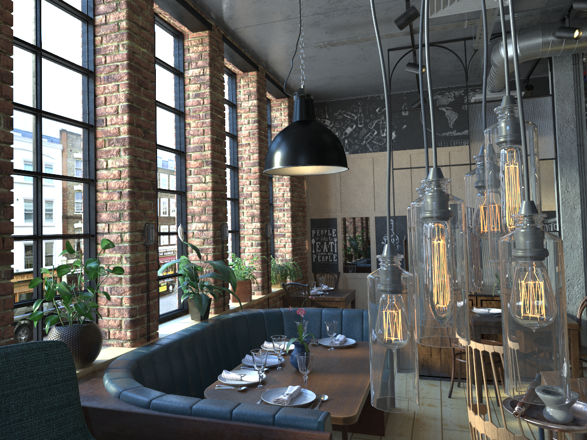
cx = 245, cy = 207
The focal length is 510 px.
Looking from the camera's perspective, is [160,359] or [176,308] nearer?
[160,359]

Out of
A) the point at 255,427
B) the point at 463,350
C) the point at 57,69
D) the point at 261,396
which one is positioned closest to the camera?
the point at 255,427

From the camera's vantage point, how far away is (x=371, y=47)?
511 centimetres

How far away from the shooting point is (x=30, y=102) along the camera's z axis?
2717mm

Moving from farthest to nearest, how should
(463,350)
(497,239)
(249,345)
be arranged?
(463,350) → (249,345) → (497,239)

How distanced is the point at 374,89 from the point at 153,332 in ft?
15.5

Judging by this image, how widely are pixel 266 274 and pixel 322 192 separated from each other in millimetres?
2141

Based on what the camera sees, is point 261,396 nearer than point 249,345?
Yes

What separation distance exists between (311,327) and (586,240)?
2.58m

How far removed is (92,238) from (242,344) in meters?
1.56

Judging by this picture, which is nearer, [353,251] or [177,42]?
[177,42]

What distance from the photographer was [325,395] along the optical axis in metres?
2.51

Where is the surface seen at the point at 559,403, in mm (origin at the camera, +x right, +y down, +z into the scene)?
(406, 254, 651)

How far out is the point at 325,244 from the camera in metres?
7.11

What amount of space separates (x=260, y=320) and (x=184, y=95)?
201 cm

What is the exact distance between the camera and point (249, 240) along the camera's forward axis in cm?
537

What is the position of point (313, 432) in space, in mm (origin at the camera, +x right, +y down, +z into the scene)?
(243, 795, 1781)

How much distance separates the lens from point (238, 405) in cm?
199

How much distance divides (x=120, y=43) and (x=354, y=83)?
12.9ft

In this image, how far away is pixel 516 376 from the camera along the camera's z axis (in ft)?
2.21

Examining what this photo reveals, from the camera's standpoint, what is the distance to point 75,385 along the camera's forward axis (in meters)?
2.01

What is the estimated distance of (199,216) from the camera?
167 inches

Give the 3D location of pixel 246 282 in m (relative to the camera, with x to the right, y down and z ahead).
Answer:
(0.01, 0.72, 4.83)
